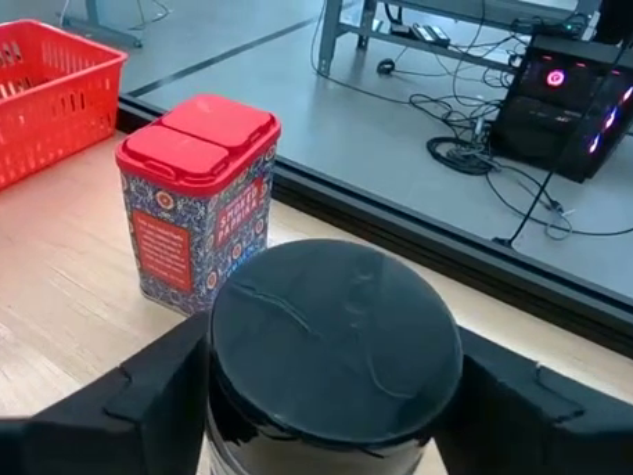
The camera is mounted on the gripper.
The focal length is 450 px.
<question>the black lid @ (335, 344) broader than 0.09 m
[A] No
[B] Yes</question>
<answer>[A]</answer>
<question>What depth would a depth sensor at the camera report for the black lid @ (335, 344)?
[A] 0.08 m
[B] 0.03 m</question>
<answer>[A]</answer>
